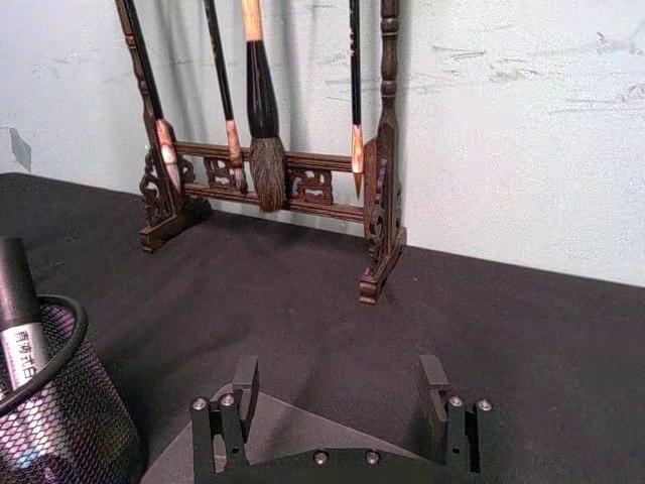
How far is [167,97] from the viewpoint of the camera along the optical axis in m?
0.462

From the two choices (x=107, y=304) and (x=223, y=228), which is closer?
(x=107, y=304)

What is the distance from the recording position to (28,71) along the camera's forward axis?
1.872ft

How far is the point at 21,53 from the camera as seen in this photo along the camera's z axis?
55.9 cm

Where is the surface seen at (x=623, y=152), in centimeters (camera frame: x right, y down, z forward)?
(21.7, -6.4, 28.1)

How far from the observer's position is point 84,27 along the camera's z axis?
47.9cm

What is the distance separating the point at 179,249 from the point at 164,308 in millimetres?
99

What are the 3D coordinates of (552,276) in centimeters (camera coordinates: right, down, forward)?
(20.0, 3.0, 33.8)

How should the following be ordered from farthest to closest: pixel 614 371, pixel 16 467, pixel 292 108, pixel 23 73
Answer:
pixel 23 73, pixel 292 108, pixel 614 371, pixel 16 467

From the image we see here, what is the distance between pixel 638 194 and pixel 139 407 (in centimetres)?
38.1

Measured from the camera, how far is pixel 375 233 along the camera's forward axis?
1.032 ft

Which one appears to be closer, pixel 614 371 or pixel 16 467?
pixel 16 467

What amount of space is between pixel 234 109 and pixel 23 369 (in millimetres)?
326

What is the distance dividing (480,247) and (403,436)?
20.2 centimetres

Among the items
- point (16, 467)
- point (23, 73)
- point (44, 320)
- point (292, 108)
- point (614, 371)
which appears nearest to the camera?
point (16, 467)

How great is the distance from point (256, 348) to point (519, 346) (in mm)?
188

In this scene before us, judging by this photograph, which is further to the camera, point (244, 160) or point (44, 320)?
point (244, 160)

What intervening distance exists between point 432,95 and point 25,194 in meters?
0.632

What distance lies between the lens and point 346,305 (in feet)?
1.081

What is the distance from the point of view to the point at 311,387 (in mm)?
260

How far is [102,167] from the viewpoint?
59.8 centimetres

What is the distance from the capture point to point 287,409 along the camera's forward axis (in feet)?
0.810

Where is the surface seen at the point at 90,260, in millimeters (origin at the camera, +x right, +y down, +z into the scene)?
(-249, 20, 427)
